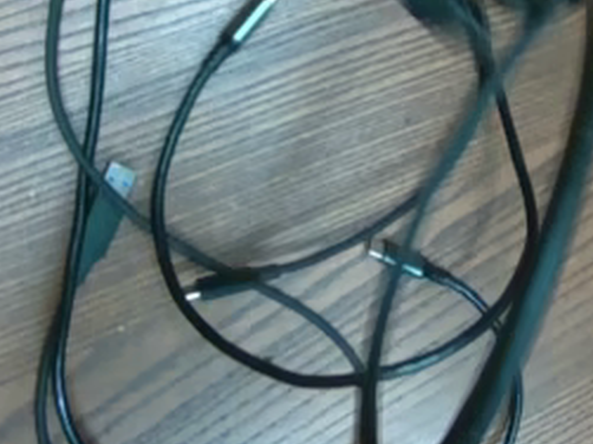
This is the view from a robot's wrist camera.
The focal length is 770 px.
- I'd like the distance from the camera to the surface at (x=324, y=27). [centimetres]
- 33 centimetres.
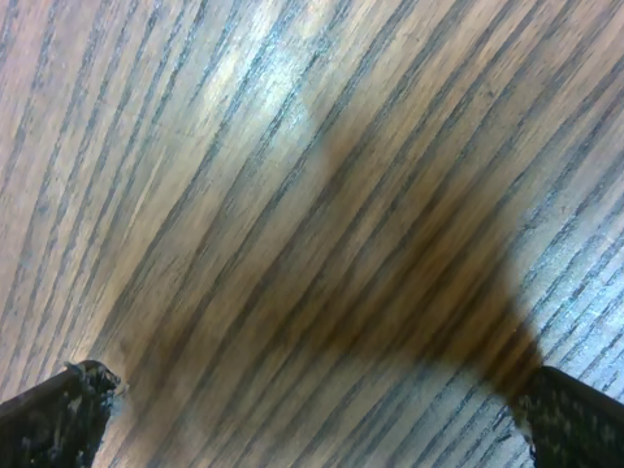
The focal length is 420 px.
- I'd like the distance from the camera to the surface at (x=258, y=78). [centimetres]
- 9 centimetres.
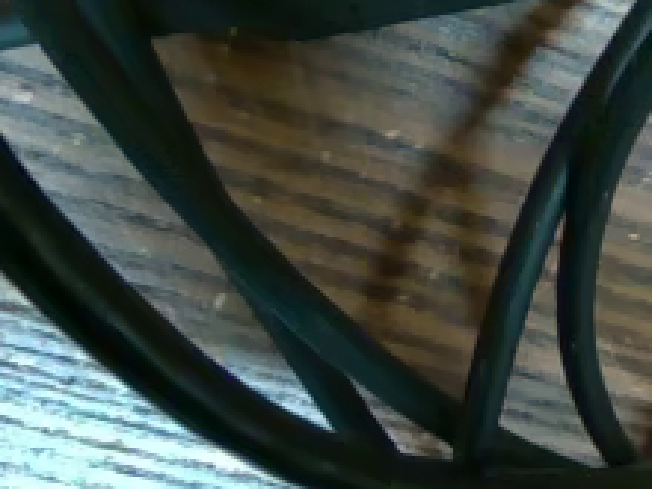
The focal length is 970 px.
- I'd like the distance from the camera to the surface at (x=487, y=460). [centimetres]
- 10 centimetres.
